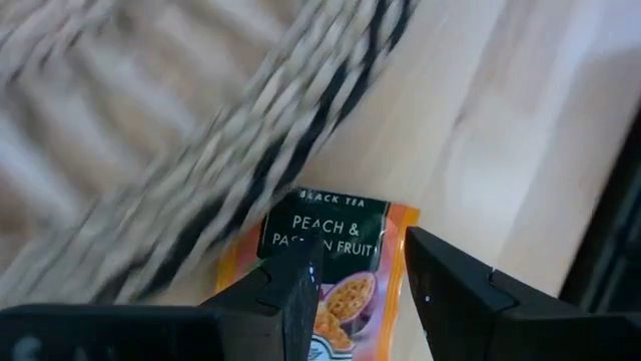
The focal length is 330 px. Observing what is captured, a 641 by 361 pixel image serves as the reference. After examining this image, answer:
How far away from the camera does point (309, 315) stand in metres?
0.090

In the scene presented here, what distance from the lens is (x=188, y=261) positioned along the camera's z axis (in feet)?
0.267

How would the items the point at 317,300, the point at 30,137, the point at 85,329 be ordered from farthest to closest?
1. the point at 317,300
2. the point at 30,137
3. the point at 85,329

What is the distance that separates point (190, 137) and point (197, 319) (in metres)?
0.051

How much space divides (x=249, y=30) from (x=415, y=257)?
0.073 m

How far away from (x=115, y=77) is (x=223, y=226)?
1.64 inches

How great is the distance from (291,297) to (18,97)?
0.070 metres

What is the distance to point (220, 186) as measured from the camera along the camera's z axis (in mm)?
80

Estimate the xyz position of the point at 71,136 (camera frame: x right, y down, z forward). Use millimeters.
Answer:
(-55, -11, 70)

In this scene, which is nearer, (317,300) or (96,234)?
(96,234)

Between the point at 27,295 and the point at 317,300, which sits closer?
the point at 27,295

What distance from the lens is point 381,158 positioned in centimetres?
9.5

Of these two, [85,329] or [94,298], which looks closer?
[85,329]

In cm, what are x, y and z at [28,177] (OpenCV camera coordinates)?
(-6.3, -0.2, 6.8)

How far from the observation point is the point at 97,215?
7.3cm

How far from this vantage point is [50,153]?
0.069 meters

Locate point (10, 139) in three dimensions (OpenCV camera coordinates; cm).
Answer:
(-6.6, -0.9, 6.7)

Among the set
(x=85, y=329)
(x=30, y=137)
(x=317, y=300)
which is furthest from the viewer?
(x=317, y=300)

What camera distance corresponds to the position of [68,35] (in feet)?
0.222

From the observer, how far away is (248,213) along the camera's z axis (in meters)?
0.085

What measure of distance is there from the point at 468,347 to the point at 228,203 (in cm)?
6.3

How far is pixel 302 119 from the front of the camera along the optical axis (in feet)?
0.269
